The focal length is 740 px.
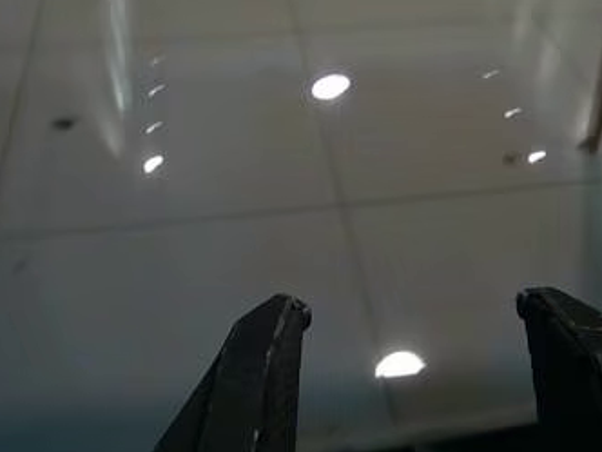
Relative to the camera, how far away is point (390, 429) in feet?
3.16

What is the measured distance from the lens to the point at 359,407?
38.89 inches

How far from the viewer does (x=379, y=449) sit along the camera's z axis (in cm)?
94.1

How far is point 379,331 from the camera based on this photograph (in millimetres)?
1082

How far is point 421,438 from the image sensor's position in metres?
0.95

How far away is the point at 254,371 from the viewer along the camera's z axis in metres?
0.09
